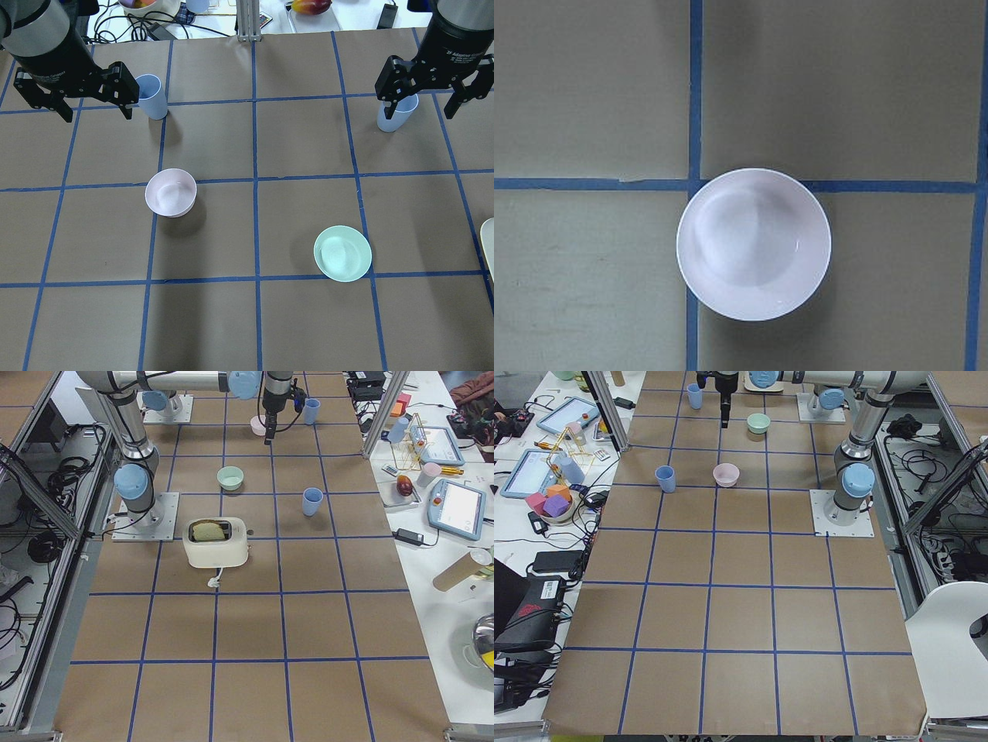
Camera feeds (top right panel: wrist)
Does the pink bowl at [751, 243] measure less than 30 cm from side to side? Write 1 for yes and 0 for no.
1
